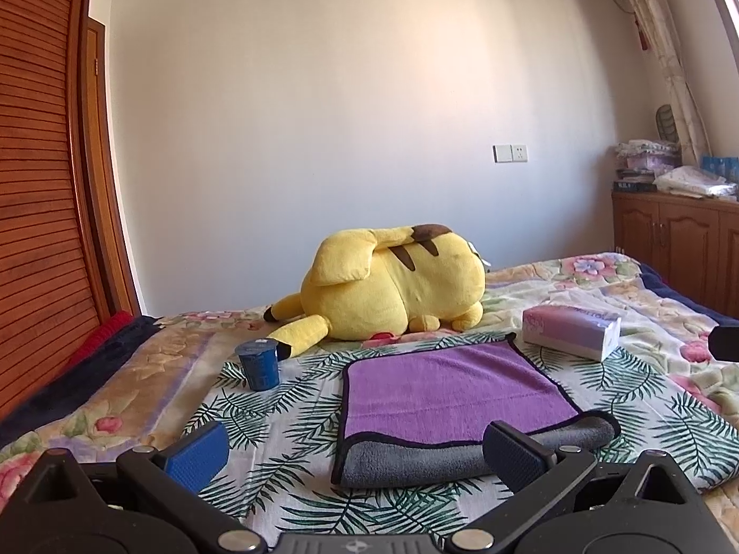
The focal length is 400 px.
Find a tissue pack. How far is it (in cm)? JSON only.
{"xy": [572, 330], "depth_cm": 55.3}
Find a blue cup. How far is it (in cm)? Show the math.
Location: (258, 364)
Edges: (240, 366), (278, 364)
Apparent size = sqrt((278 - 240)^2 + (366 - 364)^2) = 38 px
Real size: about 5.8 cm
Depth = focal length * real size / apparent size = 400 * 5.8 / 38 = 61.1 cm
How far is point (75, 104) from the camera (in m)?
0.670
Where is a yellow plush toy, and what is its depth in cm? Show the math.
Location: (393, 295)
Edges: (300, 288), (485, 277)
Apparent size = sqrt((485 - 300)^2 + (288 - 277)^2) = 185 px
Real size: about 38.1 cm
Depth = focal length * real size / apparent size = 400 * 38.1 / 185 = 82.4 cm
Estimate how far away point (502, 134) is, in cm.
159.5
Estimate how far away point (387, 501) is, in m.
0.340
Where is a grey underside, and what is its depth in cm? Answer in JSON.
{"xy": [413, 465], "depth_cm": 35.1}
